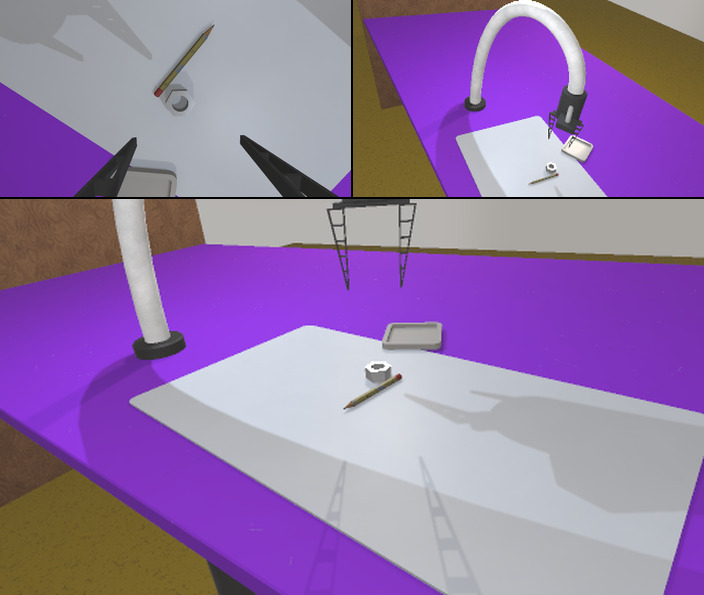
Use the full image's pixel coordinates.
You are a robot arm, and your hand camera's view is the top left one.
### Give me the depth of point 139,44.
Maybe 228 mm.

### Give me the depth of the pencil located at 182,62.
Maybe 226 mm.

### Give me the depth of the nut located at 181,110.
Maybe 231 mm.

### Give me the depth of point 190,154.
Maybe 256 mm.

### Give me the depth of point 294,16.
Maybe 229 mm.

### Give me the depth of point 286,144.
Maybe 259 mm.

